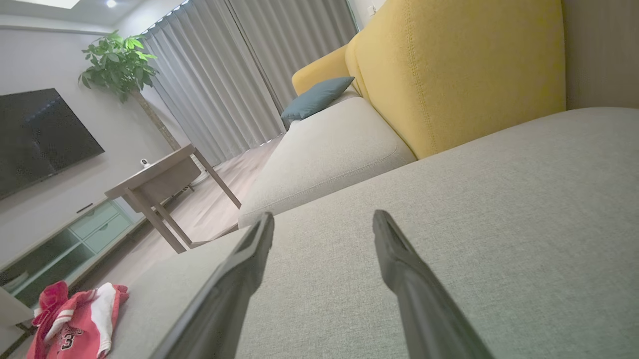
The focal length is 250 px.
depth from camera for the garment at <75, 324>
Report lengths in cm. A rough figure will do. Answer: Roughly 41 cm
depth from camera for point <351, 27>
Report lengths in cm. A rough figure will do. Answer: Roughly 322 cm
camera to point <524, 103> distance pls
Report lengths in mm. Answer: Roughly 489 mm
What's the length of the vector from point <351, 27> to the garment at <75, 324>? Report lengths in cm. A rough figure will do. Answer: Roughly 387 cm
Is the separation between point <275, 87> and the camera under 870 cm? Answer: Yes
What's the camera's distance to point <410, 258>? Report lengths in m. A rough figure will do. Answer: Roughly 0.08 m
